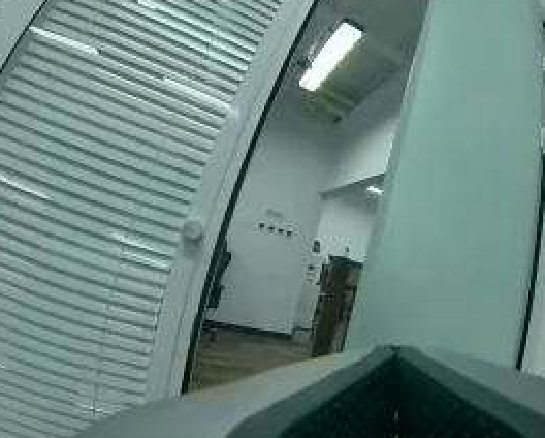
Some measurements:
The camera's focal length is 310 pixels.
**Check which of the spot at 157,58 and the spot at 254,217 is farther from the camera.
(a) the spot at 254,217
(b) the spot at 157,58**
(a)

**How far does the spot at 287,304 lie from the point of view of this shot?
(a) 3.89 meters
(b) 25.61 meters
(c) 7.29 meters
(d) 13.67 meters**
(a)

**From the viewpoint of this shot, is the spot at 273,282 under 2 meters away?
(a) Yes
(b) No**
(b)

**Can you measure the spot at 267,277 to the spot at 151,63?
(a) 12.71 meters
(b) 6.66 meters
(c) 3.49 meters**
(c)

